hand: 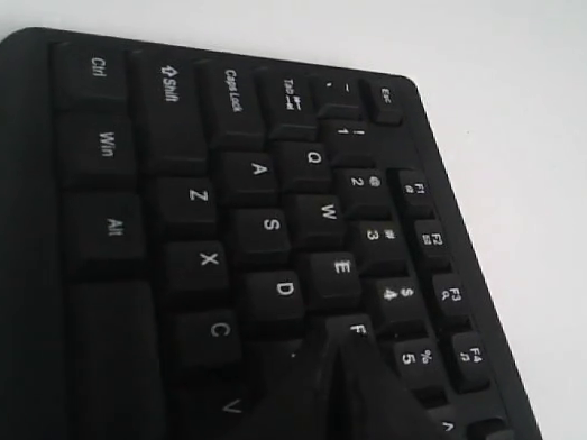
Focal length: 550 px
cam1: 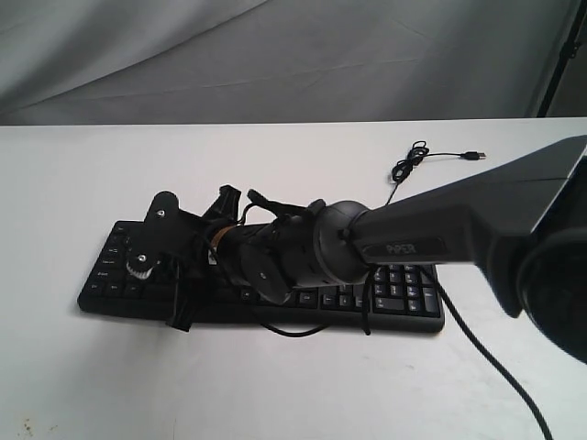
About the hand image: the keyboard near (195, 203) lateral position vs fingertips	Left: 3.6 cm
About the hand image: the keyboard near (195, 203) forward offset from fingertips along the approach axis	4.1 cm
